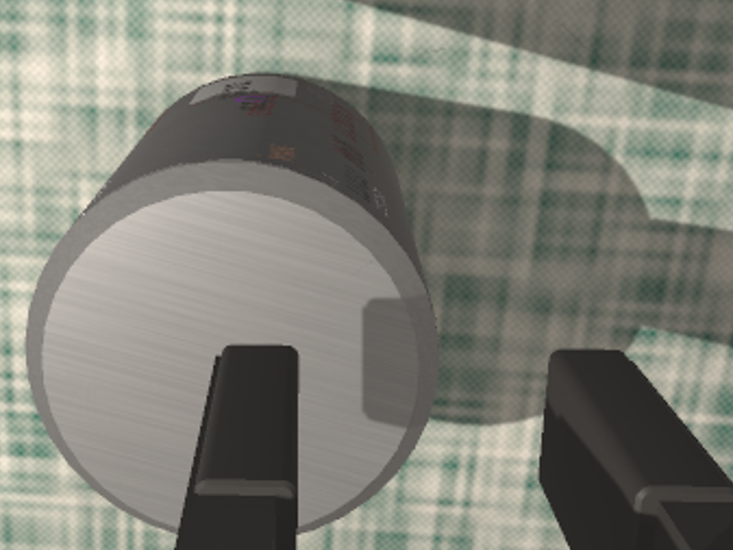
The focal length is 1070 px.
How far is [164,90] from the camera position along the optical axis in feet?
0.914

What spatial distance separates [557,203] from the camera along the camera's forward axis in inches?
11.51

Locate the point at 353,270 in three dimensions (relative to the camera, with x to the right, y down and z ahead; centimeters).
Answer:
(-0.2, -0.1, 18.0)

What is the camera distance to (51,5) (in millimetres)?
270

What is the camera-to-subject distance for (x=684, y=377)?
31.0cm

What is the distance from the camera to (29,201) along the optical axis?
0.940 feet

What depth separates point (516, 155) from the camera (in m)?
0.288

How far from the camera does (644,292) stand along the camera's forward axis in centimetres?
30.2

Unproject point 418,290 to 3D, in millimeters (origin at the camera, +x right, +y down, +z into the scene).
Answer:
(9, 3, 185)

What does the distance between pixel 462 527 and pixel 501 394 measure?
45mm

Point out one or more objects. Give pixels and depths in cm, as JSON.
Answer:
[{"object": "can", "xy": [229, 266], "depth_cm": 17.9}]

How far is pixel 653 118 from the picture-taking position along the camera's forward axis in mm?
286
